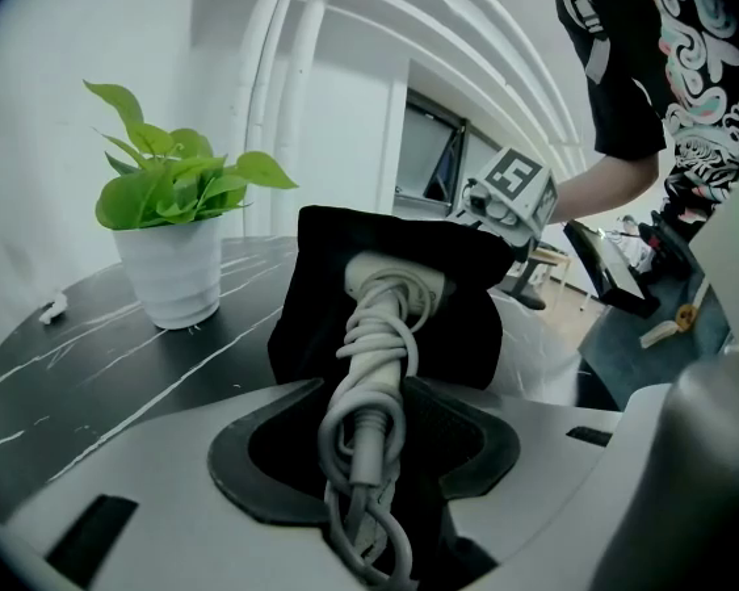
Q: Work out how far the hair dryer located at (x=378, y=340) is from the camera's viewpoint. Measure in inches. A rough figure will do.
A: Roughly 4 in from the viewpoint.
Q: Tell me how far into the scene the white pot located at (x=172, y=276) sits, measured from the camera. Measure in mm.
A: It's 116 mm away.
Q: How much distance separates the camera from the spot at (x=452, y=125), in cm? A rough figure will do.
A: Approximately 134 cm.
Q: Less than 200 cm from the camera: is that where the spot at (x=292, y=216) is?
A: Yes.
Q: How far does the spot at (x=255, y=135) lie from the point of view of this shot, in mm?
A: Approximately 501 mm.
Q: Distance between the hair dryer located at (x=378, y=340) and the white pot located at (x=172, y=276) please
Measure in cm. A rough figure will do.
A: Around 17 cm, point to point.
